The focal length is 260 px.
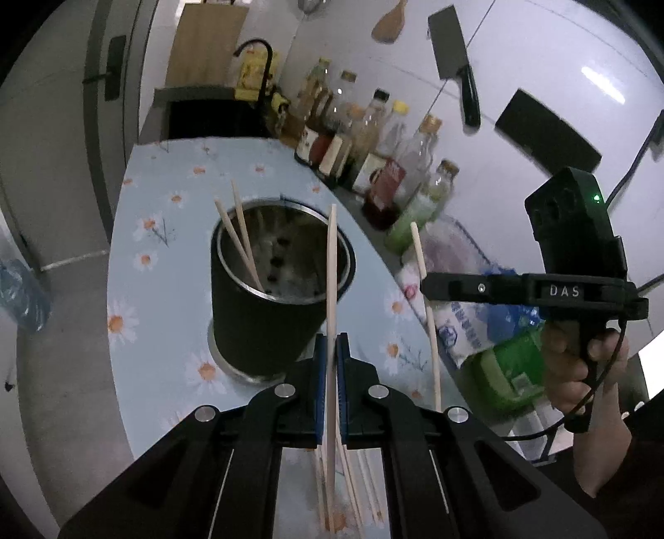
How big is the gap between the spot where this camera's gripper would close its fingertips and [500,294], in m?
0.104

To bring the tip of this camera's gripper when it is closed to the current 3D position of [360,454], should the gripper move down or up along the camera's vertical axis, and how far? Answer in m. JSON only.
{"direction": "down", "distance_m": 0.170}

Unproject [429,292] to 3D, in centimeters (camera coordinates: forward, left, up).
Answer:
(16.1, -6.3, -1.0)

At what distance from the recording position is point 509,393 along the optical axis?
1.049ft

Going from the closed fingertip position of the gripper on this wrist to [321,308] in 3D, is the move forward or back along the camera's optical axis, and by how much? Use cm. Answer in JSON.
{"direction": "forward", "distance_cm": 4.1}

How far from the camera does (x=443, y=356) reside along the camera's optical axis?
38.0 centimetres

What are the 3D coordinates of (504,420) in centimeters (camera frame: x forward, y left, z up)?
(33.5, -30.9, -25.9)

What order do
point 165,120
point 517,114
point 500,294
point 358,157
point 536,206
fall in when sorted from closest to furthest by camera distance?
point 500,294 → point 536,206 → point 517,114 → point 358,157 → point 165,120

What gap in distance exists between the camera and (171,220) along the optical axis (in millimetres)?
346

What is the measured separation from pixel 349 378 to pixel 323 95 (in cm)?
58.6

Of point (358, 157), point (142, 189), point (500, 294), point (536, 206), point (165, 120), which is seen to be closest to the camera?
point (500, 294)

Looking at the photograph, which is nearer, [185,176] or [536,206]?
[536,206]

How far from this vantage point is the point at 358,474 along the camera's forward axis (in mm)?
228

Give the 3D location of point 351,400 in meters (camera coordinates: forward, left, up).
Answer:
(0.079, -0.006, -0.041)

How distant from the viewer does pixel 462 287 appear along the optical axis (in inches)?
5.88

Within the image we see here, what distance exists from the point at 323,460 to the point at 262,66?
1.161 meters

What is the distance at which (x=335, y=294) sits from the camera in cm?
12.6

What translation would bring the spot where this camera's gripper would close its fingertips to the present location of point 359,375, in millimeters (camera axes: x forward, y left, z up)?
(-37, -10, -3)

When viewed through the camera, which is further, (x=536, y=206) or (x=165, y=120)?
(x=165, y=120)

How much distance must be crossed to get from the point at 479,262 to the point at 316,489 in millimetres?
347

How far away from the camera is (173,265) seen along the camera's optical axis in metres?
0.304

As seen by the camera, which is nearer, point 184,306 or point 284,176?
point 184,306

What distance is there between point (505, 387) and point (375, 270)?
307mm

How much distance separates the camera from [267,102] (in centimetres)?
81.3

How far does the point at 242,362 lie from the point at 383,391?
192 millimetres

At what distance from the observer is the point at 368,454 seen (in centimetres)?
24.8

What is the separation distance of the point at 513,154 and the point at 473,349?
32.1cm
